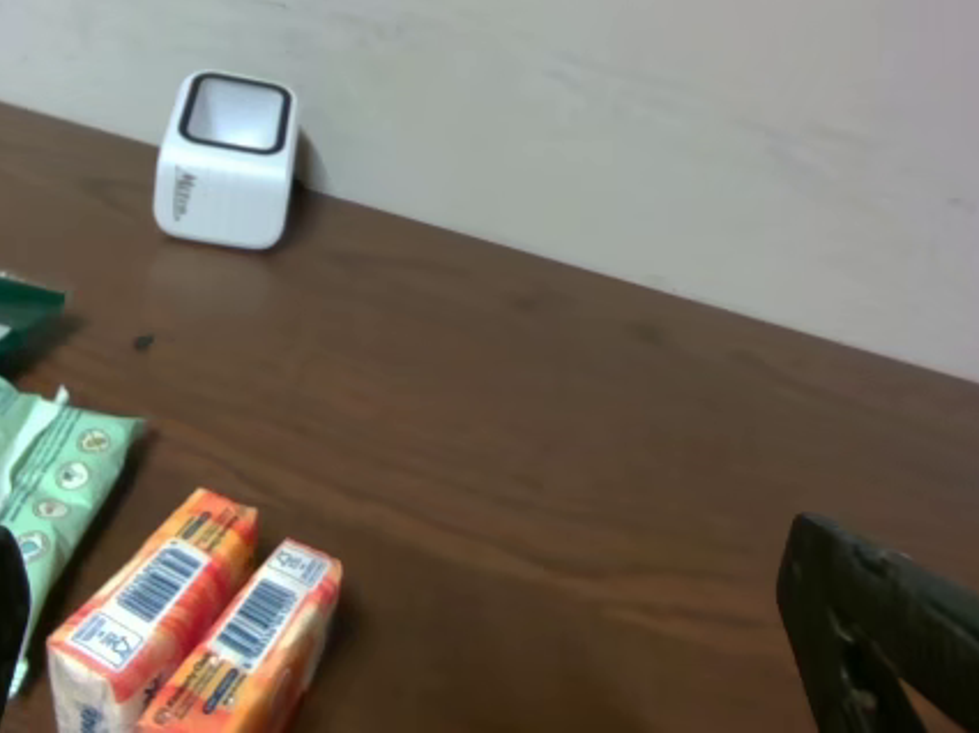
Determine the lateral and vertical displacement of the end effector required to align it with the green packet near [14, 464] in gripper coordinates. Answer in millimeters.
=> 144 millimeters to the left / 99 millimeters down
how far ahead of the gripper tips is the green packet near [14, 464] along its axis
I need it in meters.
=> about 0.162 meters
